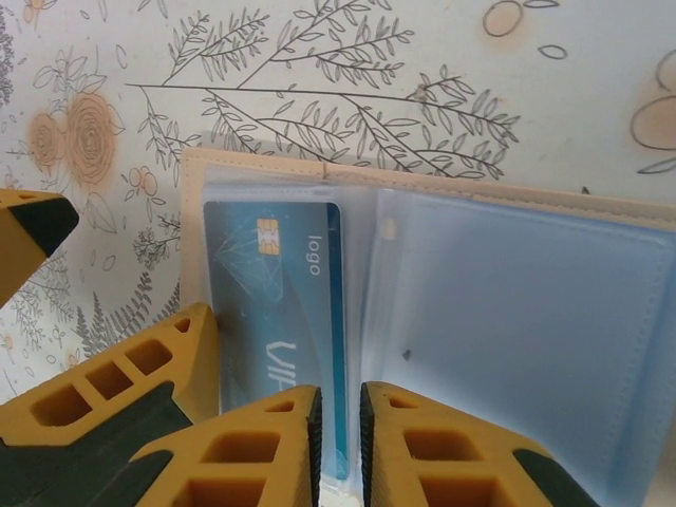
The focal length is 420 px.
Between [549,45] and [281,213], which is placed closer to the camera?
[549,45]

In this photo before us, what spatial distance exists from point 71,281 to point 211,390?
0.135 m

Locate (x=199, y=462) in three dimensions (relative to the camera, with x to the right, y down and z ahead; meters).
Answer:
(-0.021, 0.031, 0.061)

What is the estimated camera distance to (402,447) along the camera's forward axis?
0.214 feet

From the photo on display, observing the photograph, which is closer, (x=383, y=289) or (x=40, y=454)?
(x=40, y=454)

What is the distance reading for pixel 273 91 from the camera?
13.5 cm

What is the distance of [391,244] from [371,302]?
0.018 m

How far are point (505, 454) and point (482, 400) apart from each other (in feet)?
0.166

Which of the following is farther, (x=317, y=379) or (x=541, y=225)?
(x=317, y=379)

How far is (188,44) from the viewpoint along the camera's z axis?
152mm

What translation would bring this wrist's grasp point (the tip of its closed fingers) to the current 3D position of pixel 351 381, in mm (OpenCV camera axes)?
(3, 5, 32)

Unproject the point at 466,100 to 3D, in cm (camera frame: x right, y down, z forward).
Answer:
(3.2, -3.8, 10.4)

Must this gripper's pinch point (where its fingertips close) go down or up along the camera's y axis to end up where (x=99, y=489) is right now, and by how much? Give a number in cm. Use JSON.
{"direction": "down", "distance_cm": 2.1}

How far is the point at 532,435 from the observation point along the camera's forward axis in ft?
0.344

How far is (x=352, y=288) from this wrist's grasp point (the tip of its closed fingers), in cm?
3.7

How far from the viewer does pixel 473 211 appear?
4.18 inches

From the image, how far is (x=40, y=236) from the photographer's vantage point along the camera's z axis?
0.584 ft

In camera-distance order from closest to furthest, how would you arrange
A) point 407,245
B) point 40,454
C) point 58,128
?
1. point 40,454
2. point 407,245
3. point 58,128

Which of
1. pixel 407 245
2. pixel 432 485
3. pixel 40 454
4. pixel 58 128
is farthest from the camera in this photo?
pixel 58 128

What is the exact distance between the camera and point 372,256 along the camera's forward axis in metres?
0.119

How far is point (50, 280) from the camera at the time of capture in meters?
0.228

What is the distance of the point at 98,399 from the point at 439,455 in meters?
0.081

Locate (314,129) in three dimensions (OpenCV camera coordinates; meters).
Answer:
(-0.008, -0.038, 0.128)

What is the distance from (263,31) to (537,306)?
0.116m

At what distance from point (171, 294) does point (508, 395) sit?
0.134m

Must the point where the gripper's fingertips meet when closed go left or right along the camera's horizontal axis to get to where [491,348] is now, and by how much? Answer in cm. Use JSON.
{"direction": "right", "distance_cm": 3.9}

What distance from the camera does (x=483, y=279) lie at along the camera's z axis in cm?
10.6
